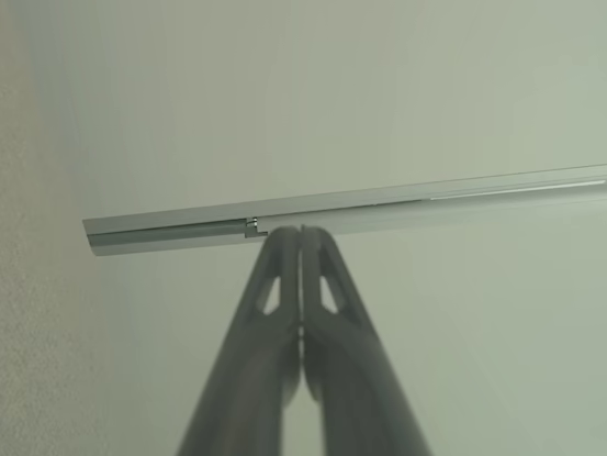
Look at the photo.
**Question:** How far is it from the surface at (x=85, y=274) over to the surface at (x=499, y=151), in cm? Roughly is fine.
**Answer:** Just about 59 centimeters.

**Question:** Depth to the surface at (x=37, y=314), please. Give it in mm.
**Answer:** 330 millimeters or so.

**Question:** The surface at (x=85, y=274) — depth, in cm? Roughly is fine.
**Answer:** That's 41 centimeters.

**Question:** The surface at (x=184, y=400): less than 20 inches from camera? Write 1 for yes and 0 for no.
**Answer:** 0

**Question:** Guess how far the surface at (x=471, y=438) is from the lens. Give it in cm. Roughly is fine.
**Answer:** Roughly 111 centimeters.

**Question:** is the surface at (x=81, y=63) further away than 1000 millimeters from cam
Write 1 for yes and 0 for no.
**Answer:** 0

